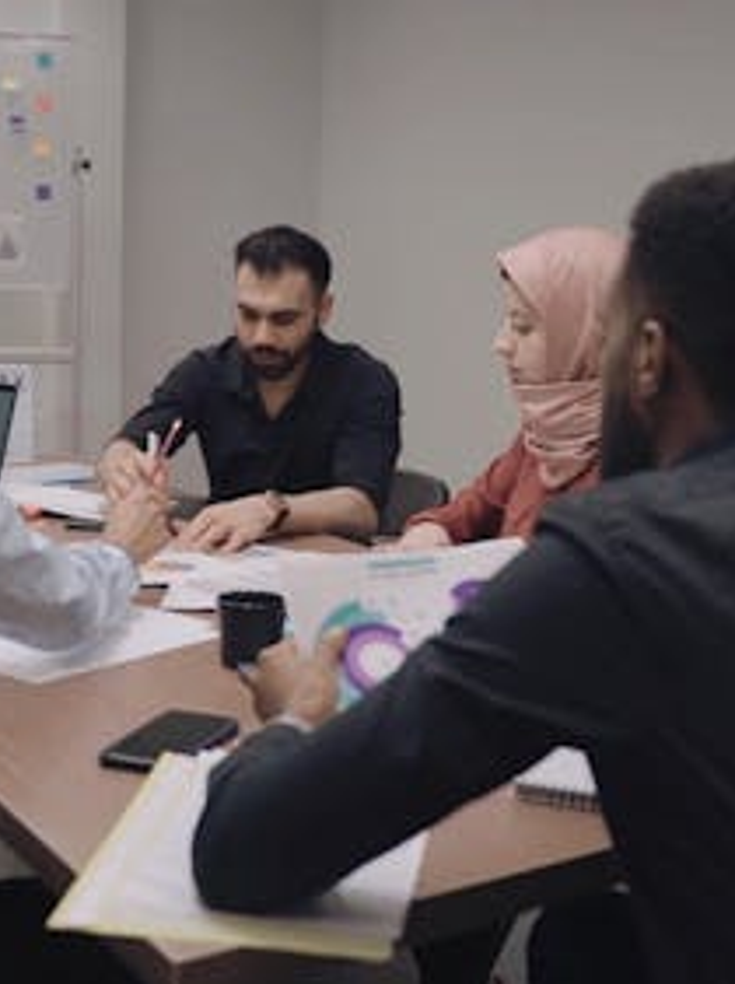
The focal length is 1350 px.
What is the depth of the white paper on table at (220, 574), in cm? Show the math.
Edges: (145, 582), (279, 572)
Physical span ≈ 20.0 cm
Span in pixels = √((279 - 145)² + (582 - 572)²) = 134 px
Distance from the camera = focal length × physical span / span in pixels = 1350 × 20.0 / 134 = 201.5 cm
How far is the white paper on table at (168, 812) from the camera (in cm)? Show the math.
Edges: (105, 836), (419, 876)
Physical span ≈ 22.7 cm
Span in pixels = √((419 - 105)² + (876 - 836)²) = 317 px
Distance from the camera = focal length × physical span / span in pixels = 1350 × 22.7 / 317 = 96.7 cm
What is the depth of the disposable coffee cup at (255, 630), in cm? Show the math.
Edges: (236, 590), (236, 670)
Physical span ≈ 9.3 cm
Span in pixels = 670 - 590 = 80 px
Distance from the camera = focal length × physical span / span in pixels = 1350 × 9.3 / 80 = 156.9 cm
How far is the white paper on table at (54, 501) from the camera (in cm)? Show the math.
Edges: (3, 489), (105, 507)
Physical span ≈ 19.8 cm
Span in pixels = √((105 - 3)² + (507 - 489)²) = 104 px
Distance from the camera = focal length × physical span / span in pixels = 1350 × 19.8 / 104 = 257.0 cm
